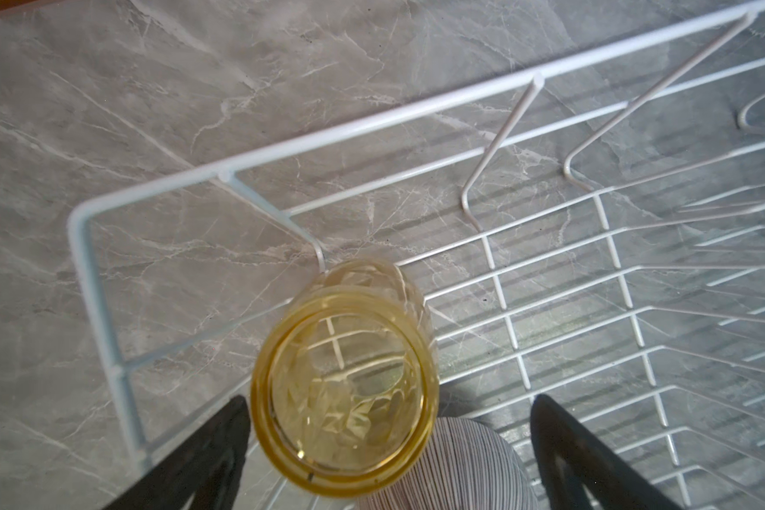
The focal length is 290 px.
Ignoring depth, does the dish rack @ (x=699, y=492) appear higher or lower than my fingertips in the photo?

lower

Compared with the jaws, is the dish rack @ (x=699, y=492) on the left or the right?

right

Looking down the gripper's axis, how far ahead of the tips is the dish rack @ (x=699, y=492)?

52 mm

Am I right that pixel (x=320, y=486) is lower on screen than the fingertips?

yes

